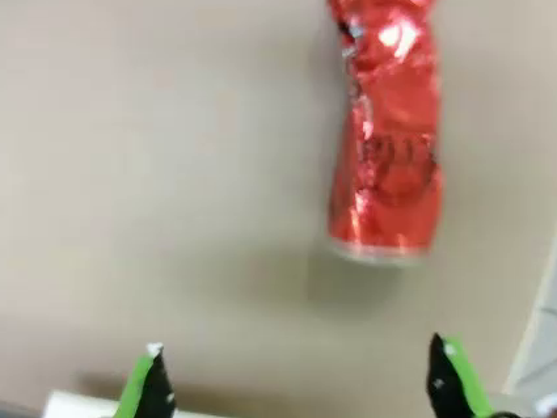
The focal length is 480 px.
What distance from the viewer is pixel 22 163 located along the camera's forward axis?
25.9cm

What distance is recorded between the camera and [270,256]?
0.807 feet

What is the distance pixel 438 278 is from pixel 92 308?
0.650 ft

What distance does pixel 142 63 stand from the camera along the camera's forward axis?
0.242 meters

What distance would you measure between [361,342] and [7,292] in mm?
225

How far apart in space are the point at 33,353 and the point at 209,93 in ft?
0.664

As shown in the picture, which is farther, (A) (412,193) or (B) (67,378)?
(B) (67,378)

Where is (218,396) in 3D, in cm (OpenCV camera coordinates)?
(-3.6, 11.0, 26.6)

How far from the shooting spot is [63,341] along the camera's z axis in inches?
10.76

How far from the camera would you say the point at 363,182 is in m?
0.197

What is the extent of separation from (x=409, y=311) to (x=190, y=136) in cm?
14.7

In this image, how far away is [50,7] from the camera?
24.2 cm

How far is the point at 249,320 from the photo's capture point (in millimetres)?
254

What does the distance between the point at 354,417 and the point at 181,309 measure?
11.8 cm

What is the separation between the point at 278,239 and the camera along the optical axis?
24.4cm

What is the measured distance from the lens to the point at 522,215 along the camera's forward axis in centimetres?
23.0

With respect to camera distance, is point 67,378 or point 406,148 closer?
point 406,148

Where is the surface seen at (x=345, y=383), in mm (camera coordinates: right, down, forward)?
(38, 97, 254)

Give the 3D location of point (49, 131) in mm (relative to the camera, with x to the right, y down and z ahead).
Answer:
(-132, -47, 254)

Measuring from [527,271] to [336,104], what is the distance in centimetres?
13.5

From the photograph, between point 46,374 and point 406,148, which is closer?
point 406,148
